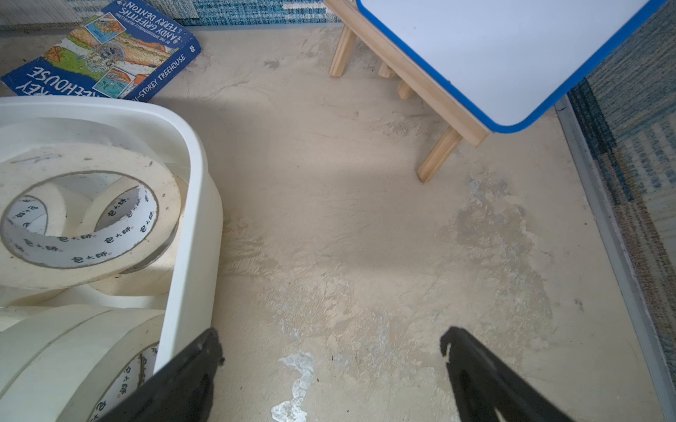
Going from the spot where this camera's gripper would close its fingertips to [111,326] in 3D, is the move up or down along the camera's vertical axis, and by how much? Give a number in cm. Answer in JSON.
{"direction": "down", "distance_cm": 1.8}

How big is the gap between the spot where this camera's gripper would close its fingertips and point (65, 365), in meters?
0.150

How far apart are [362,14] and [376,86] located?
0.296 feet

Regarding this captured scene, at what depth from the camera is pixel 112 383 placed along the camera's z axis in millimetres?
136

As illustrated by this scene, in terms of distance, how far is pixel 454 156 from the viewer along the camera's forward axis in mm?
283

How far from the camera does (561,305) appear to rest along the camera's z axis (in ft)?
0.746

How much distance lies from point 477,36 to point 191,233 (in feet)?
0.834

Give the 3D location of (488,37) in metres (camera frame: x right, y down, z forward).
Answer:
(0.117, -0.121, 0.179)

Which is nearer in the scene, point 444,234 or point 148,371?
point 148,371

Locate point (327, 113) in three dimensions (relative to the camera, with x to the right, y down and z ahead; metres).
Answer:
(-0.008, -0.117, 0.310)

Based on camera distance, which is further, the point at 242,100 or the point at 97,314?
the point at 242,100

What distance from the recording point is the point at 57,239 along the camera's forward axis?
0.190 meters

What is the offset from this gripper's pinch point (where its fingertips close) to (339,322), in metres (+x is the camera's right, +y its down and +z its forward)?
(0.004, 0.052, 0.134)

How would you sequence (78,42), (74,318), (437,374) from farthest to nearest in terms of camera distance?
1. (78,42)
2. (437,374)
3. (74,318)

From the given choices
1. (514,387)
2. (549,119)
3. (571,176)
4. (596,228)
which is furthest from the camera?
(549,119)

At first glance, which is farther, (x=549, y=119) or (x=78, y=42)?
(x=78, y=42)

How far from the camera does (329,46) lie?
1.146 ft

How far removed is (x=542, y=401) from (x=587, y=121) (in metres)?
0.440

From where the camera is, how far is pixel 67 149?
0.143 meters

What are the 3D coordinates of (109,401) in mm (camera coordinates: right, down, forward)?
(-128, 102, 134)

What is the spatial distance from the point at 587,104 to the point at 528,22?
285 mm

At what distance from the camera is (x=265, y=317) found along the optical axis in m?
0.233

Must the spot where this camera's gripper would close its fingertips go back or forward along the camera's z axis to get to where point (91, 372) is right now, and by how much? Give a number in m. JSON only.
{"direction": "forward", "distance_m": 0.030}

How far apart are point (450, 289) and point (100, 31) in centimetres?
54.5

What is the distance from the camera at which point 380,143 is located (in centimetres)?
29.2

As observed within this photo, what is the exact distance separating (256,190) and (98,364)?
18.3 centimetres

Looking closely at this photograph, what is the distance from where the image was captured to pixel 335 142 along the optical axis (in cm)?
29.5
